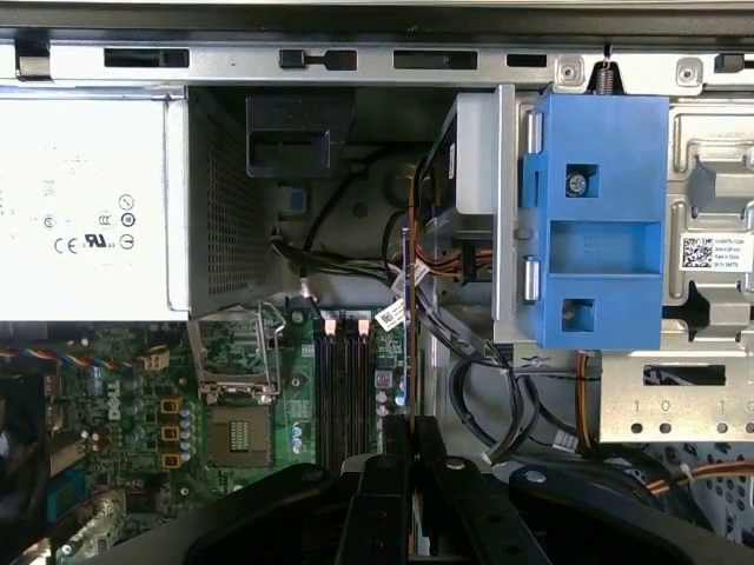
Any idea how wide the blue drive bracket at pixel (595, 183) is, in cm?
Looks like 4.1 centimetres.
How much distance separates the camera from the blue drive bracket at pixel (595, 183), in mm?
Looks like 149 millimetres.
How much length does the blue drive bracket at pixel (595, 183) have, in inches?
About 3.2 inches, I think.
